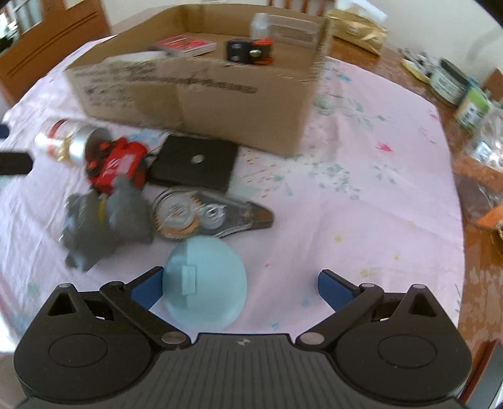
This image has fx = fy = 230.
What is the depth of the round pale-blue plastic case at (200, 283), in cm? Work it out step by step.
Real size: about 4.7 cm
Edges: (162, 280), (247, 288)
Size in pixels = sqrt((247 - 162)^2 + (288 - 280)^2) = 85 px
Depth = focal length * real size / size in pixels = 230 * 4.7 / 85 = 12.7 cm
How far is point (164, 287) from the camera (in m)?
0.12
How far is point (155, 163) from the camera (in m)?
0.18
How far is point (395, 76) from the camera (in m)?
0.30
